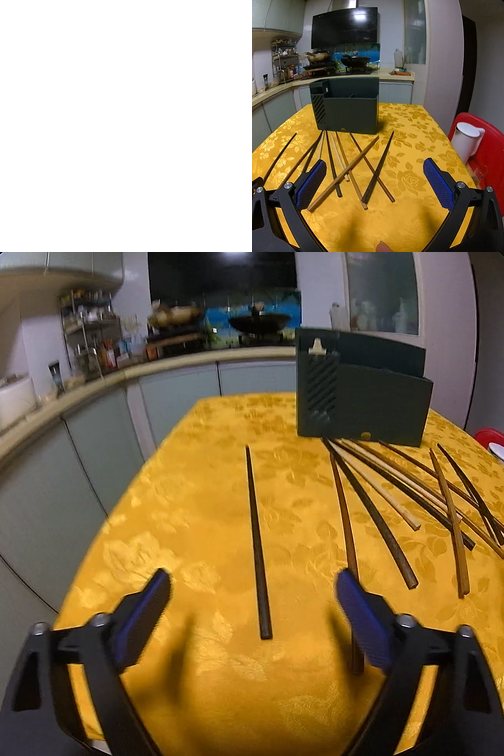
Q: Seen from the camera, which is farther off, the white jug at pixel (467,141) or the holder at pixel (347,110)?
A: I think the white jug.
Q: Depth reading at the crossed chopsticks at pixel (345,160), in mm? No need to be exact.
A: I'd estimate 259 millimetres.
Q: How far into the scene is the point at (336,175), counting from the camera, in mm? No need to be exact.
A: I'd estimate 226 millimetres.
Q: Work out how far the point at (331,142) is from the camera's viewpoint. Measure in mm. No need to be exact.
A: That's 320 millimetres.
